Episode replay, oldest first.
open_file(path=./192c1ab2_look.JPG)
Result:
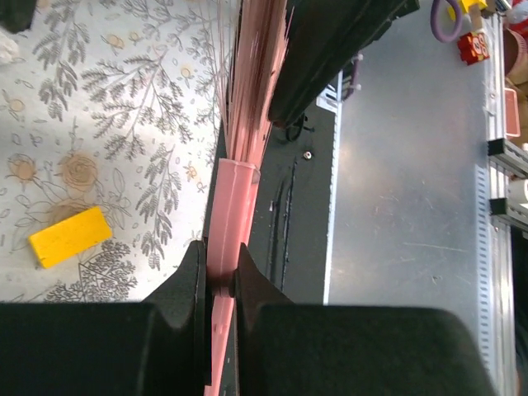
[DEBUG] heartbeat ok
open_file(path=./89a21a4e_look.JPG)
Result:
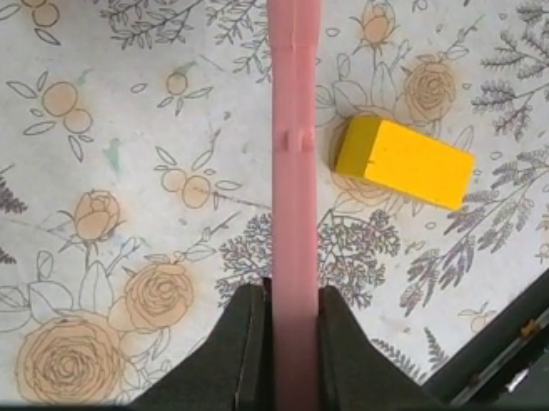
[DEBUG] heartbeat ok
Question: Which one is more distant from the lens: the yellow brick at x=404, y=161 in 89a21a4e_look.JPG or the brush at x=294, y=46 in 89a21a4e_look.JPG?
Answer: the yellow brick

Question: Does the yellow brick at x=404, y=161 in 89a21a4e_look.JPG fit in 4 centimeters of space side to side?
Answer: yes

